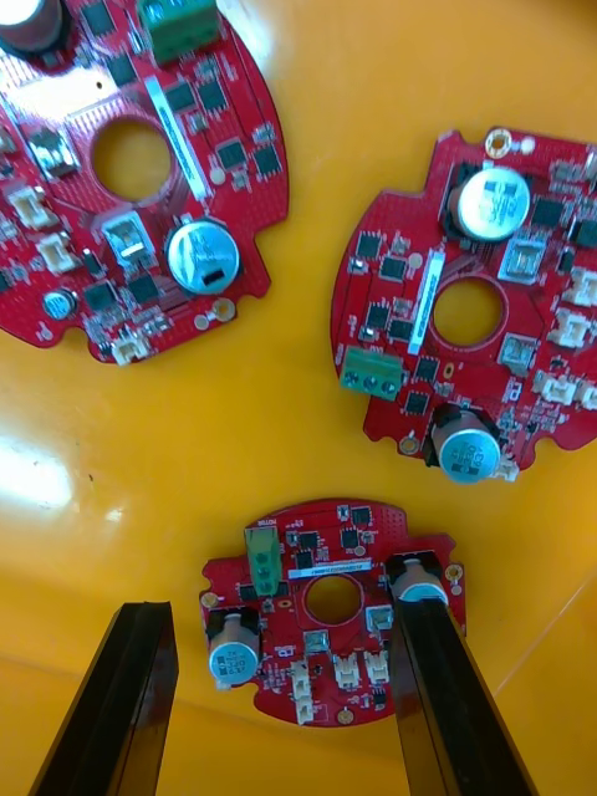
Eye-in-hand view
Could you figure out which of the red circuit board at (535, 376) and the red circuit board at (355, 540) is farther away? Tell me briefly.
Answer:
That's the red circuit board at (355, 540).
